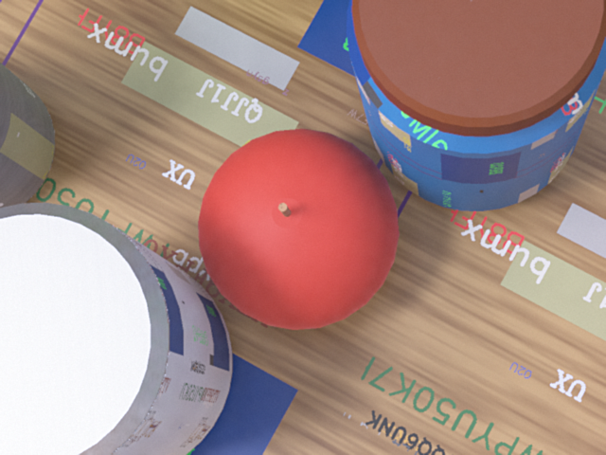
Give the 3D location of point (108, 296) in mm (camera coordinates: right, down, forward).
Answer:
(-51, 18, 352)

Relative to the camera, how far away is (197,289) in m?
0.430

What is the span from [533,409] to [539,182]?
7.5 centimetres

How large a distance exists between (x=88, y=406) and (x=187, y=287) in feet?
0.222

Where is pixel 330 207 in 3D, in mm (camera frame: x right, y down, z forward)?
(8, -6, 403)

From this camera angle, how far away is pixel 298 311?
1.353ft

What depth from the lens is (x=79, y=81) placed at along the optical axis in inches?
18.87

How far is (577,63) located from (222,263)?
0.129 m

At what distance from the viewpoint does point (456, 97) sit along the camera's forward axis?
0.344m

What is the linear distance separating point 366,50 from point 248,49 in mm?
130

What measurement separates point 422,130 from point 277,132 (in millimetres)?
74

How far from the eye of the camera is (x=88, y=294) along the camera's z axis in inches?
13.89

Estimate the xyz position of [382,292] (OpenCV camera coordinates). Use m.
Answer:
(0.027, 0.022, 0.455)

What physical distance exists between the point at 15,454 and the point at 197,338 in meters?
0.067

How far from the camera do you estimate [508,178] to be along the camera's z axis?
401 millimetres

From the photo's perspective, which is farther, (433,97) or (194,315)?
(194,315)

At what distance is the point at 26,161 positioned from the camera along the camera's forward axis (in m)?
0.448

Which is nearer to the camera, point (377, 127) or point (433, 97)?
point (433, 97)

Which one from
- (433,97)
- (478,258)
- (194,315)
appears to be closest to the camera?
(433,97)

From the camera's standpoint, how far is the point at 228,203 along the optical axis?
410 millimetres

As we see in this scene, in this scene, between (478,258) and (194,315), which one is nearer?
(194,315)

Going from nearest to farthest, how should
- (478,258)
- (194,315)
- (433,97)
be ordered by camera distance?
(433,97)
(194,315)
(478,258)

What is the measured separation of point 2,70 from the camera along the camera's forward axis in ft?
1.405
